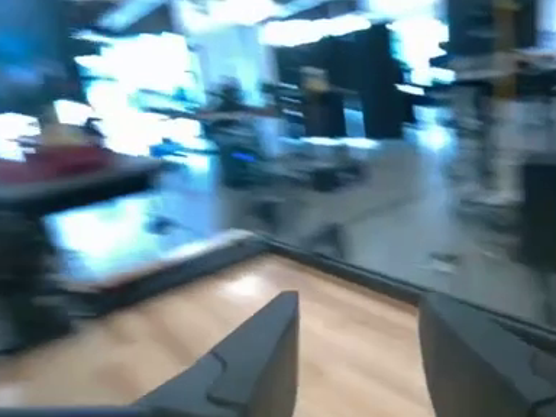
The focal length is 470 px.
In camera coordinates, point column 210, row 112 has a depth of 4.880 meters.
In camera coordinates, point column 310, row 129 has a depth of 4.888 meters.
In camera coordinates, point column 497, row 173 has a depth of 3.203 meters.
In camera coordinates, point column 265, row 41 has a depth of 4.826 meters.
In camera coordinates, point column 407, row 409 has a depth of 0.382 meters.
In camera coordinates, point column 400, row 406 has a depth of 0.387 meters.
